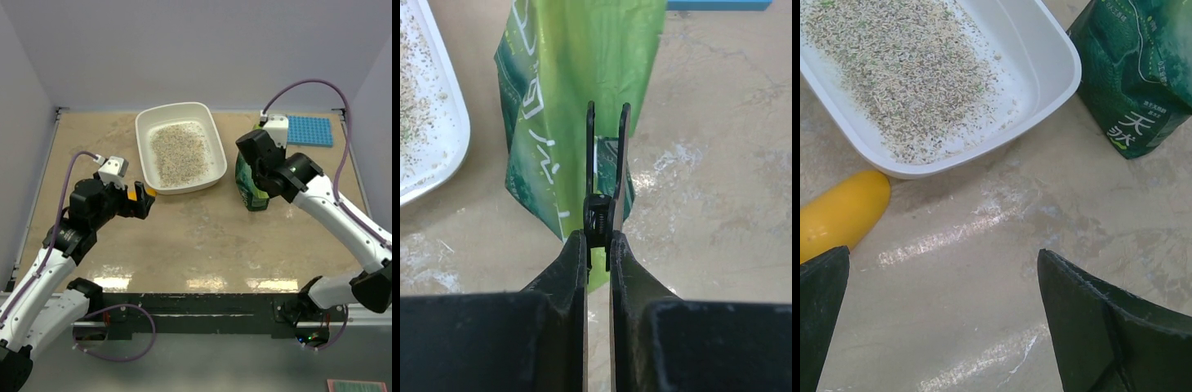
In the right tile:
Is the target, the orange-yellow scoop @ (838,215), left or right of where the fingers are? Left.
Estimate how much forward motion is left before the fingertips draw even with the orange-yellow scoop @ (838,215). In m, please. About 0.104 meters.
